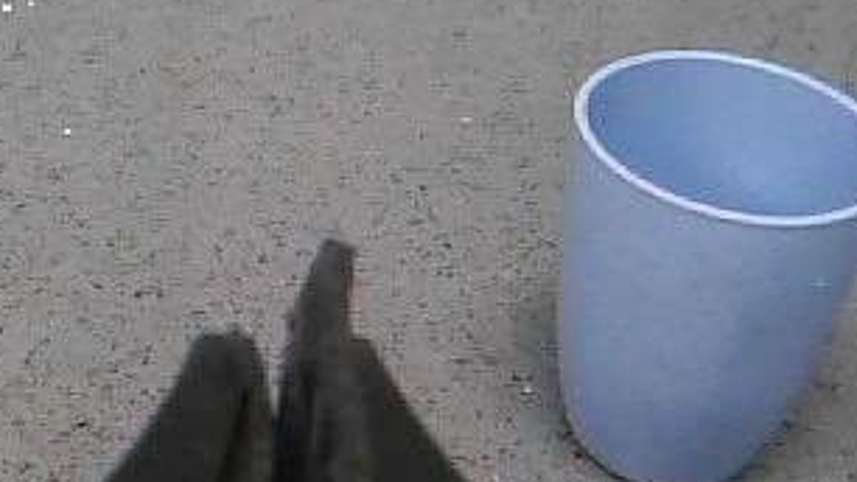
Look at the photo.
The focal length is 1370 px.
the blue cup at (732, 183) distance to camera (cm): 39.2
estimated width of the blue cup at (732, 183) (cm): 7.0
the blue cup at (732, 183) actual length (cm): 11.8
